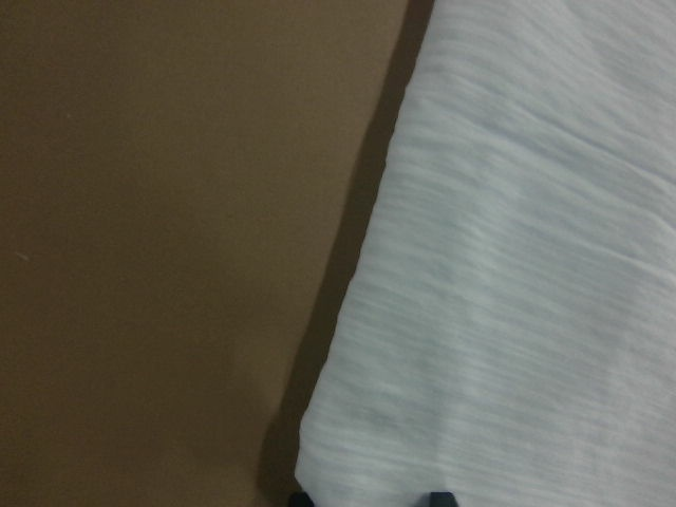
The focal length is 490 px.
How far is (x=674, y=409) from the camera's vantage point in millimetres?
167

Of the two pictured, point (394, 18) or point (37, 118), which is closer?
point (37, 118)

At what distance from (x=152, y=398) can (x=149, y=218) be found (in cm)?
5.1

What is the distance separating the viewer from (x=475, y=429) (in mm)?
150

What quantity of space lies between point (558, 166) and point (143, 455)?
152 mm

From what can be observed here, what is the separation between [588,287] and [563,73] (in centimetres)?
6.9

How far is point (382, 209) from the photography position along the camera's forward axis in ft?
0.489

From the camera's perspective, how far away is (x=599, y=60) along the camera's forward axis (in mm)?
160

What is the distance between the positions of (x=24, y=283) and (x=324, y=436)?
0.094 meters

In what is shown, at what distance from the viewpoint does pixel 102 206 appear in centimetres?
13.6

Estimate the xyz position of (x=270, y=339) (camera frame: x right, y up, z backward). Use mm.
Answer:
(-20, -25, -146)

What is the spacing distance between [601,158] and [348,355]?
0.337ft

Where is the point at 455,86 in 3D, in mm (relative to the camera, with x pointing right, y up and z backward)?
(35, 51, -148)

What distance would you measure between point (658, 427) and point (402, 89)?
0.466ft

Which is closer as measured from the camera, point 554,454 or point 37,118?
point 37,118

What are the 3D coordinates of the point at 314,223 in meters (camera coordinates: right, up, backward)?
(-0.007, 0.010, -0.148)

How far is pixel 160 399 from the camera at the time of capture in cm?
14.0

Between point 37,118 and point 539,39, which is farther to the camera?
point 539,39

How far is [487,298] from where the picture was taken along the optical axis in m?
0.151

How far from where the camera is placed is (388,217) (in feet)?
0.487

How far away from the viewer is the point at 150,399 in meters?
0.139
